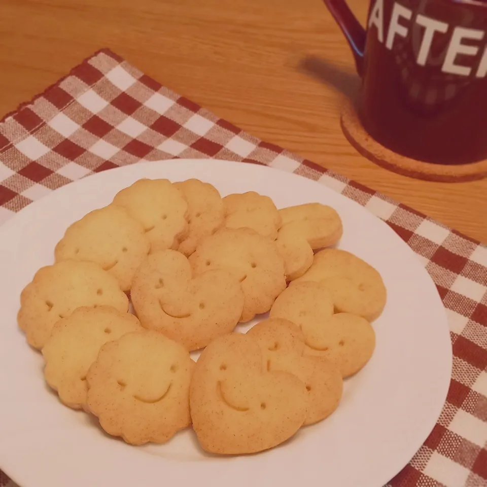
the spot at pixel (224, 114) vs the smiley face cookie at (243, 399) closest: smiley face cookie at (243, 399)
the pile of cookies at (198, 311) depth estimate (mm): 389
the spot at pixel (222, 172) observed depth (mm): 476
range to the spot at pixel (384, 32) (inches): 18.8
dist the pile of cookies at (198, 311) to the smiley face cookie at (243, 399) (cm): 5.2
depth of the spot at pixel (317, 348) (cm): 38.6
